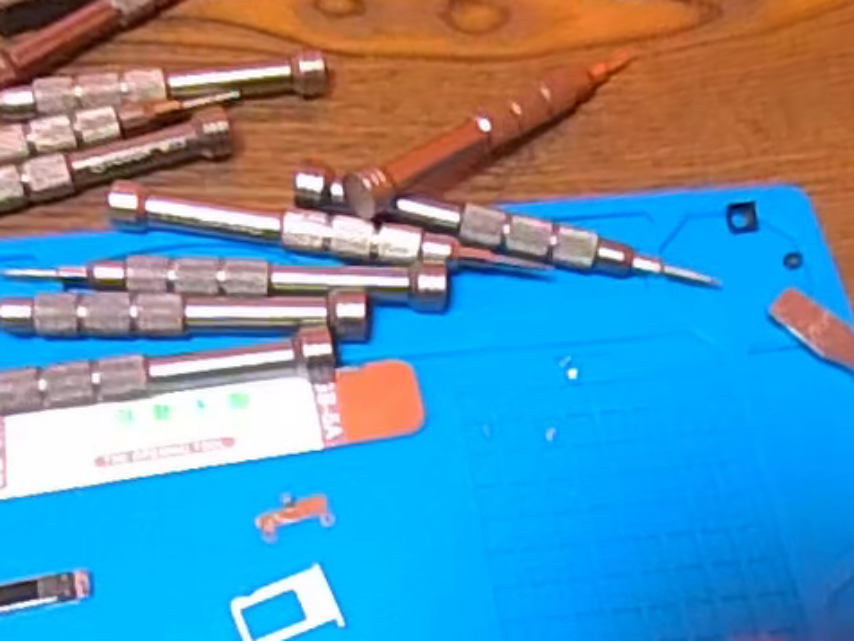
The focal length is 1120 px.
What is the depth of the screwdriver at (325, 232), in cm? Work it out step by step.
Edges: (107, 201), (543, 270)
Physical span across the view ≈ 10.5 cm
Apparent span = √((543 − 107)² + (270 − 201)²) = 441 px
Depth = focal length × physical span ÷ apparent span = 1120 × 10.5 ÷ 441 = 26.7 cm
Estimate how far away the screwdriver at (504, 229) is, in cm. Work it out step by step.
Edges: (293, 183), (718, 283)
Physical span across the view ≈ 10.6 cm
Apparent span = √((718 − 293)² + (283 − 183)²) = 437 px
Depth = focal length × physical span ÷ apparent span = 1120 × 10.6 ÷ 437 = 27.2 cm
